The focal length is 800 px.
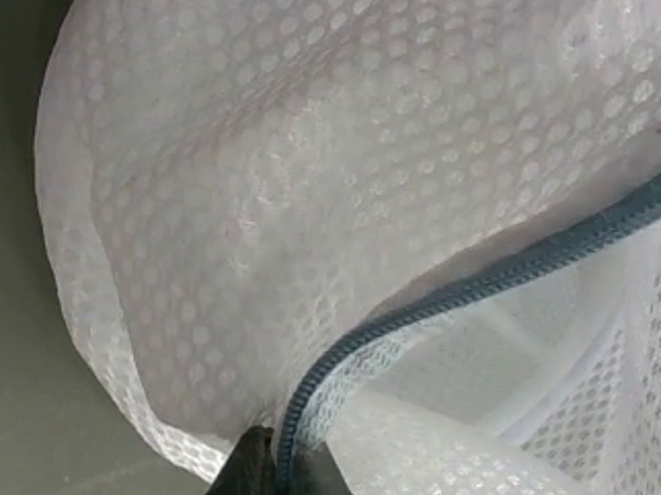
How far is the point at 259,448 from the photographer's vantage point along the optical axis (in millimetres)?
124

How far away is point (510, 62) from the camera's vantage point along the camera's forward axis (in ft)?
0.37

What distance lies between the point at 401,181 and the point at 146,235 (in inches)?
1.60

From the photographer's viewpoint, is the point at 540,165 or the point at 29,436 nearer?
the point at 540,165

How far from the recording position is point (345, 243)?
12.0cm

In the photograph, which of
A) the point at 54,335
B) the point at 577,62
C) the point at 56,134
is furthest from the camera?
the point at 54,335

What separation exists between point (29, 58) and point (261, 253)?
2.38 inches

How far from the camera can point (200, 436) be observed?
0.13 metres

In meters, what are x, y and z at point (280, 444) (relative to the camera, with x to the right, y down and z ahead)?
(-0.007, 0.028, 0.113)

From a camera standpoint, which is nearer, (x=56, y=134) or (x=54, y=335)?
(x=56, y=134)

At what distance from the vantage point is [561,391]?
179 mm

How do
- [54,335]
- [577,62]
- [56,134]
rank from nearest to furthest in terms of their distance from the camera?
1. [577,62]
2. [56,134]
3. [54,335]

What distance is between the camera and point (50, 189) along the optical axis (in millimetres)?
136

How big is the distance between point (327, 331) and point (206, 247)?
23 mm

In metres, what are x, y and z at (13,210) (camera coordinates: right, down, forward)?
(-0.061, -0.007, 0.152)

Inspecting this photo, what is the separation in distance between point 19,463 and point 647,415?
0.459 ft

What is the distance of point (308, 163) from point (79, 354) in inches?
3.07

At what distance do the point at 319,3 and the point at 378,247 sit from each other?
37 mm

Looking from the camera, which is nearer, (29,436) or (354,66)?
(354,66)

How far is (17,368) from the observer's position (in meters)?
0.16

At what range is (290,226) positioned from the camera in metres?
0.12

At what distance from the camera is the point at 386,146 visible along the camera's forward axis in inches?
4.63

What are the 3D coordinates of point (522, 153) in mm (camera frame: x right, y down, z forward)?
(26, -12, 112)
